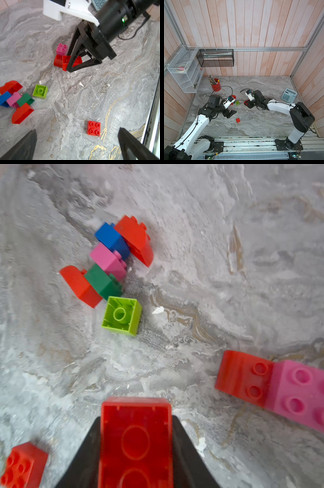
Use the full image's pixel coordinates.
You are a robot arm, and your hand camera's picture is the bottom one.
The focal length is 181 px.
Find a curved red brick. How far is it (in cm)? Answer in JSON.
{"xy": [242, 377], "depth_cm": 13.5}
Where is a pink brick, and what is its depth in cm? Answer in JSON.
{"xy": [309, 397], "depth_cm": 10.7}
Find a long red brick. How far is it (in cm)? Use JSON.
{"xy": [135, 416], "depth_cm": 8.1}
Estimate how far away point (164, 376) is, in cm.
17.2
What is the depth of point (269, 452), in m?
0.134
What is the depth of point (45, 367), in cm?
21.9
